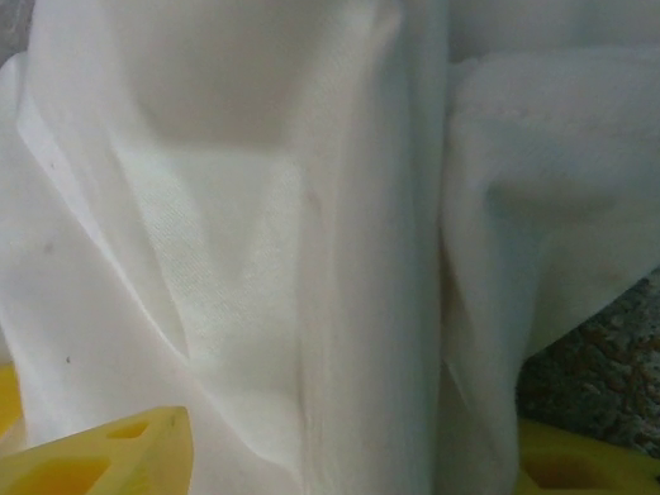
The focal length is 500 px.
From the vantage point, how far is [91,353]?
0.14m

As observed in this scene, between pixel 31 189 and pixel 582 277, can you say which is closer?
pixel 582 277

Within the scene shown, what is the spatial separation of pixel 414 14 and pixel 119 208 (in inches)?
3.39

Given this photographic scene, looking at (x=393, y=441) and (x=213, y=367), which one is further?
(x=213, y=367)

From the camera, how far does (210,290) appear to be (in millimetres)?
108

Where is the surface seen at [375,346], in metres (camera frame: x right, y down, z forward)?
(0.006, 0.014, 0.068)

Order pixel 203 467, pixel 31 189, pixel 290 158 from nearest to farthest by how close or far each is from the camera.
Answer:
1. pixel 290 158
2. pixel 203 467
3. pixel 31 189

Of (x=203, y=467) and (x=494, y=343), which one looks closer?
(x=494, y=343)

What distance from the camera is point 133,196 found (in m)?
0.12

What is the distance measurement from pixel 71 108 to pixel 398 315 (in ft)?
0.36

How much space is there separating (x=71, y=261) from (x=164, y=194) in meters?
0.06

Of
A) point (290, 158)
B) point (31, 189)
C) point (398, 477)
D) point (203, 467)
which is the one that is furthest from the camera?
point (31, 189)

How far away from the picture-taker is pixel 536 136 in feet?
0.24

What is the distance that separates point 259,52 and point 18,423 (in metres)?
0.18

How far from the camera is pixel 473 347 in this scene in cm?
7.4

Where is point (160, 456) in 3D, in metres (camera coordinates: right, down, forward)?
(-0.027, 0.033, 0.076)

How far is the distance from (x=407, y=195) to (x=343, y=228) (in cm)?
1.0

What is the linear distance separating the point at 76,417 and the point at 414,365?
4.70 inches

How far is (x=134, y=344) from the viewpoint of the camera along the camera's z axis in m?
0.14

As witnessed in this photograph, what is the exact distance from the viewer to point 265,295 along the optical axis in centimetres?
10.1

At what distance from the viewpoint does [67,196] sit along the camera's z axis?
14.5 centimetres

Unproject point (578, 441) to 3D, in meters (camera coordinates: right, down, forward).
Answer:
(0.037, 0.029, 0.075)

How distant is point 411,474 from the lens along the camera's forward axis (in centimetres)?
6.7
